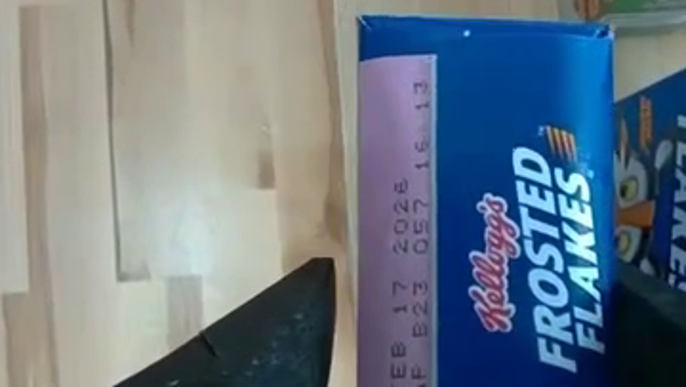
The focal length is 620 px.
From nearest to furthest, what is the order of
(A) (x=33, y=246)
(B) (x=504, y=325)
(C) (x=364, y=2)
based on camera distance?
(B) (x=504, y=325)
(C) (x=364, y=2)
(A) (x=33, y=246)

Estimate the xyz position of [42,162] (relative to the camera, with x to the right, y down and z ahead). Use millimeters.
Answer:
(-160, -17, 354)

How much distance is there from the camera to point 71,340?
34.7cm

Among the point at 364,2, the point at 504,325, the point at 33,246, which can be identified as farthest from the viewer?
the point at 33,246

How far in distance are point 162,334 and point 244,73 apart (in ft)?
0.50

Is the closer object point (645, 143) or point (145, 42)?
point (645, 143)

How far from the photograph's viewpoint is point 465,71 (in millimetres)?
93

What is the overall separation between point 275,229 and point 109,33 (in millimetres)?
143

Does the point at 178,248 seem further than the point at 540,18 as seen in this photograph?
Yes

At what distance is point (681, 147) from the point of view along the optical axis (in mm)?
132

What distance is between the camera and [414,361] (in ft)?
0.30

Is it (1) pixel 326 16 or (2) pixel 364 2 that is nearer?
(2) pixel 364 2

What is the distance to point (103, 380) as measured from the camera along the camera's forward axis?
34.7 centimetres

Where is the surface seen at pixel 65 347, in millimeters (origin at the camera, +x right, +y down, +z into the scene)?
(-145, 81, 347)

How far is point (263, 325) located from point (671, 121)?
10.9 cm

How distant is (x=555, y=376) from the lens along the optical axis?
0.286ft

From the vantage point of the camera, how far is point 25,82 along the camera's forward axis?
0.36 m

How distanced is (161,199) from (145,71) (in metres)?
0.07

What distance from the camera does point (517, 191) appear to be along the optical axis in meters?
0.09

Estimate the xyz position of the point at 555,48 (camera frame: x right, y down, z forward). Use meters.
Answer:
(0.032, -0.022, 0.091)

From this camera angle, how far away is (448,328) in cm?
9.0

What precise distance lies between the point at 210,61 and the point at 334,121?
7.7cm
